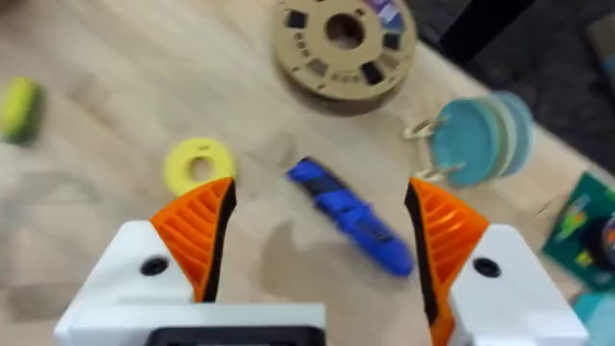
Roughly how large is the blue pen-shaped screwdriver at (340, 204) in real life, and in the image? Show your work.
True span ≈ 20.4 cm
Endpoints: (296, 163), (412, 270)
Apparent span = √((412 - 296)² + (270 - 163)²) = 158 px
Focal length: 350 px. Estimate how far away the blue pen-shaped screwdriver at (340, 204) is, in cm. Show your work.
Depth = focal length × true span / apparent span = 350 × 20.4 / 158 = 45.2 cm
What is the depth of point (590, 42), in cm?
161.3
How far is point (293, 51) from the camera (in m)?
0.463
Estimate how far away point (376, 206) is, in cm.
50.3
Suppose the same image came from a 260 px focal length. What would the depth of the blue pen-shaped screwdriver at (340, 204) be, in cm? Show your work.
Depth = focal length × true span / apparent span = 260 × 20.4 / 158 = 33.6 cm
